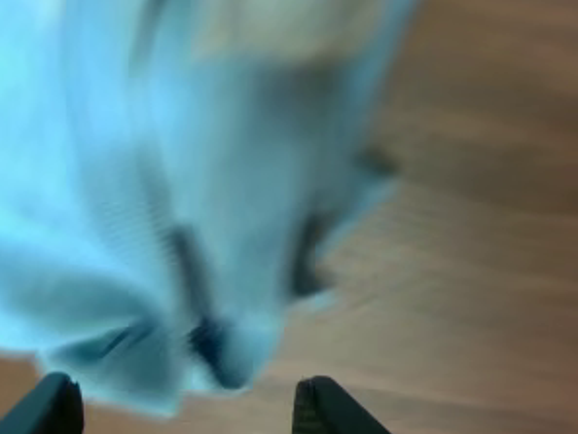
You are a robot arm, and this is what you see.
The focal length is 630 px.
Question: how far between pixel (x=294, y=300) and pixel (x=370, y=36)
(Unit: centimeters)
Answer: ~9 cm.

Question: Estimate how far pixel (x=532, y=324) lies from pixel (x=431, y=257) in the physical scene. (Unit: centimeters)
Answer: ~4 cm.

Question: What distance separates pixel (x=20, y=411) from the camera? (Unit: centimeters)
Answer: ~8 cm.

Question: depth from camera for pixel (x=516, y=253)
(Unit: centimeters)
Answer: ~19 cm.

